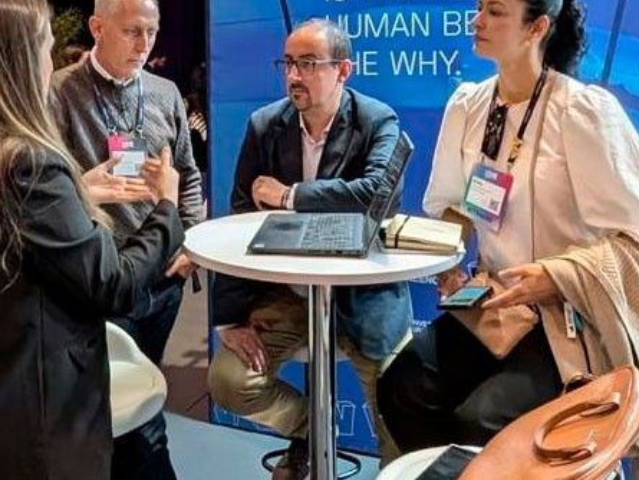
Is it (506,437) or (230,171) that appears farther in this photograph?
(230,171)

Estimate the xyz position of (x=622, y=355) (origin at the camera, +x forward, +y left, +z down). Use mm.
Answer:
(1719, -585, 223)

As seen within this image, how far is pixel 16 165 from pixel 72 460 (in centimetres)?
48

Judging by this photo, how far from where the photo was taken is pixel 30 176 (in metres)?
1.25

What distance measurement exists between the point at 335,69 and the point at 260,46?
0.67 m

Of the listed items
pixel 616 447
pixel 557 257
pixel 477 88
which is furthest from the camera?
pixel 477 88

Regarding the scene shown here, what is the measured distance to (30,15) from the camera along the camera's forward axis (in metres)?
1.33

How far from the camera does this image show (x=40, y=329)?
4.33 feet

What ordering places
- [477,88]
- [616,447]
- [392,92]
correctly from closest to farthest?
[616,447], [477,88], [392,92]

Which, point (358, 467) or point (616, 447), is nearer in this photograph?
point (616, 447)

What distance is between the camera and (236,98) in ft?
9.66

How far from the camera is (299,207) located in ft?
7.23

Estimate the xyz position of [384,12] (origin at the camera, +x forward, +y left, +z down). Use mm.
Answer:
(2717, -201, -710)

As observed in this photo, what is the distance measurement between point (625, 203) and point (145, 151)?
1032 millimetres

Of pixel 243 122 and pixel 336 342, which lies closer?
pixel 336 342

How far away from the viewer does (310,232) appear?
6.08ft

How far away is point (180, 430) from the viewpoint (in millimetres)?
3218

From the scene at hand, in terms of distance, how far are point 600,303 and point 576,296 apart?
0.17 ft

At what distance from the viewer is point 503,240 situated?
189 cm

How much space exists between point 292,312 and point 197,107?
457 centimetres

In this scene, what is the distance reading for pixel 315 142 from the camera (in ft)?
7.69

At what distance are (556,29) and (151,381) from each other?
1163 millimetres

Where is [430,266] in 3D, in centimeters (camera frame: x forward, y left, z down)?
(163, -20, 5)
